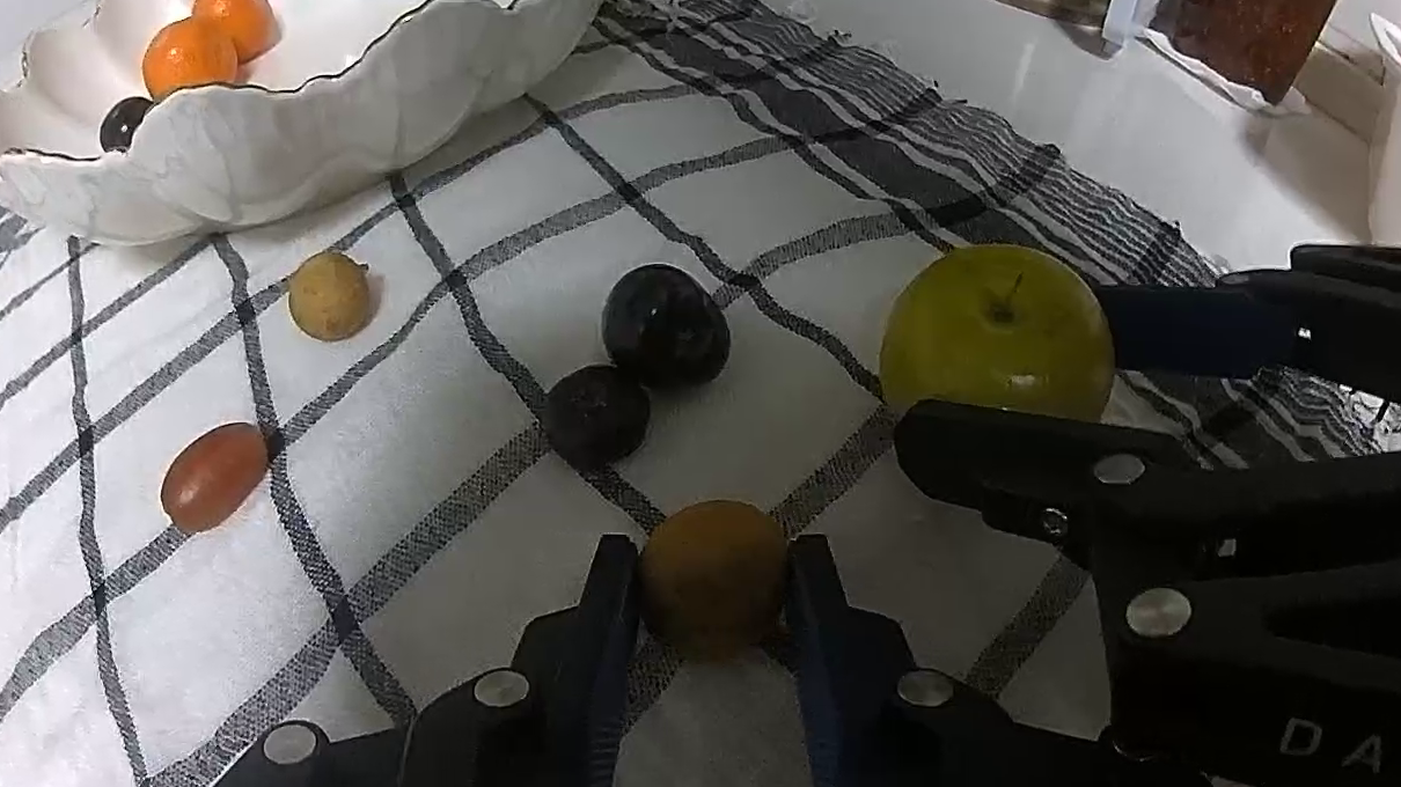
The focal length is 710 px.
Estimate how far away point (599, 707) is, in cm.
7.9
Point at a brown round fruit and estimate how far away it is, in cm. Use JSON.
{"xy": [716, 576], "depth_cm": 10.7}
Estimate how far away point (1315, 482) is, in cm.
6.1
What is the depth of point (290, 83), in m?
0.250
